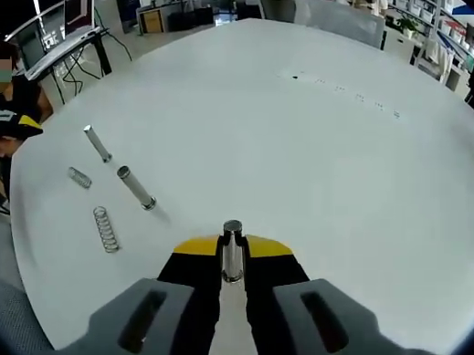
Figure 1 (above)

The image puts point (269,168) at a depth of 20.7 cm.
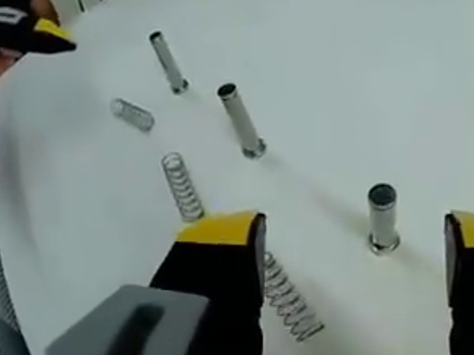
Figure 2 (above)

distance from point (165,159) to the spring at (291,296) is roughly 13.8 cm
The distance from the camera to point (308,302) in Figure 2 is 17.0 cm.
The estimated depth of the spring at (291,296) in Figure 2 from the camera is 17.4 cm.
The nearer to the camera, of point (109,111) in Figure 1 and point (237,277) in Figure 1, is point (237,277) in Figure 1.
